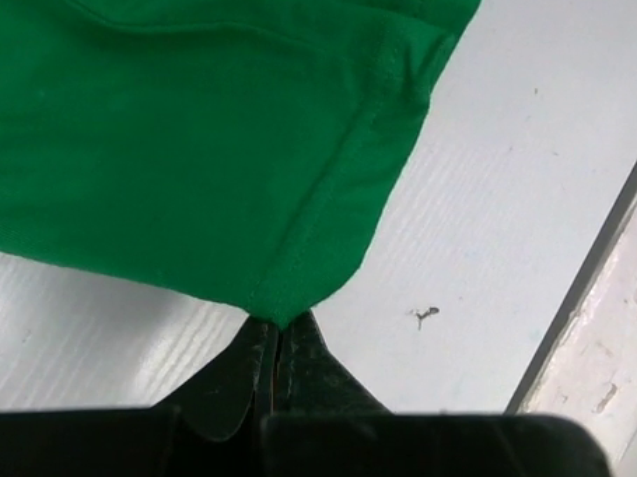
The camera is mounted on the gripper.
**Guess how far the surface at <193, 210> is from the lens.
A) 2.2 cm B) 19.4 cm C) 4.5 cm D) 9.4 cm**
B

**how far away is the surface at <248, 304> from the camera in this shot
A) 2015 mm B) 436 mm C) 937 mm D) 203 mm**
D

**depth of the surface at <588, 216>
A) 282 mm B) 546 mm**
A

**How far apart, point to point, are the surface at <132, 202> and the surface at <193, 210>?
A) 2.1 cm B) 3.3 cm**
A

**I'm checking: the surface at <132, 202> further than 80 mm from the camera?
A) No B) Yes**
B

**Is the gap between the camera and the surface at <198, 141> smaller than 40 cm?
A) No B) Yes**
B

